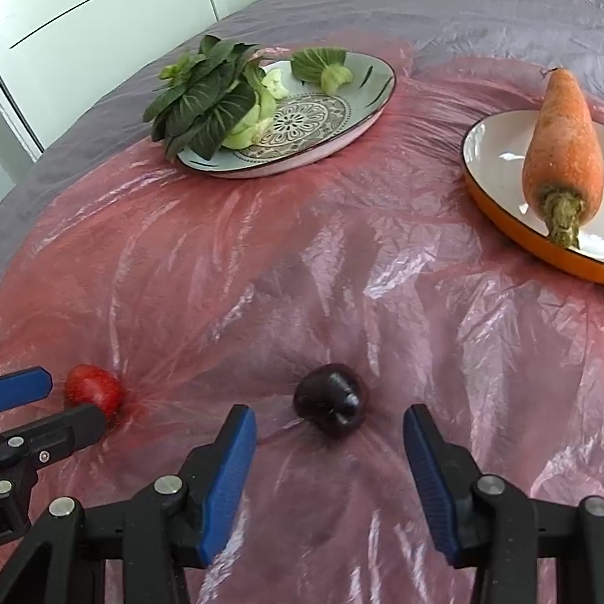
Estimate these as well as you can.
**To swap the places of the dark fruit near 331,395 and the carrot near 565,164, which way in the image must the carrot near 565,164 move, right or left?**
left

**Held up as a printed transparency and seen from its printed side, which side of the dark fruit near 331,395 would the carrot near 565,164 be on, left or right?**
right

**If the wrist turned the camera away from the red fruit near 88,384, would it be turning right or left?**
right

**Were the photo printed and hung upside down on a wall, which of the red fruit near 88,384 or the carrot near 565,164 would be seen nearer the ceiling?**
the red fruit

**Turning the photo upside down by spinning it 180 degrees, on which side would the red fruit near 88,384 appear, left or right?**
right

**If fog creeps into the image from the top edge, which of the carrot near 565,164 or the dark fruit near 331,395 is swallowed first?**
the carrot

